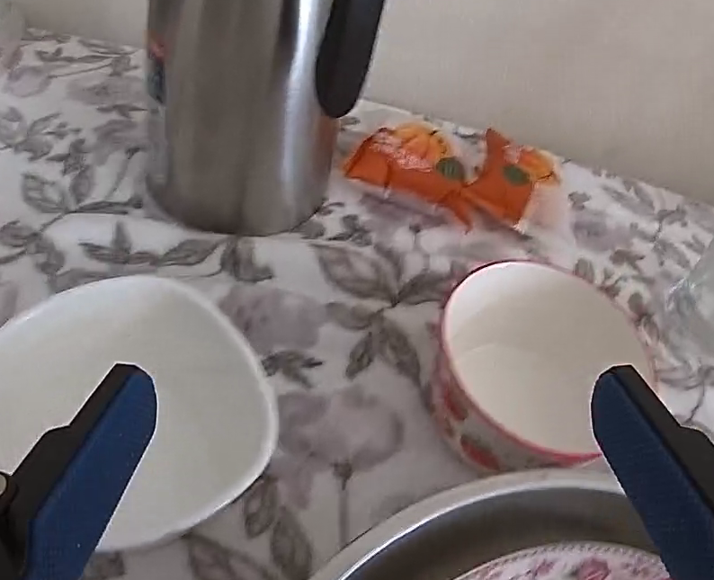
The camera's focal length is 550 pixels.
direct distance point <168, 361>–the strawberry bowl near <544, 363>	8 inches
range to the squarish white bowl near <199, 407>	9 inches
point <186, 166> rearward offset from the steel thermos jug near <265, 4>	3 inches
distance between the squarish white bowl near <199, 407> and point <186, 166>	6 inches
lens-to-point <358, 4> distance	8 inches
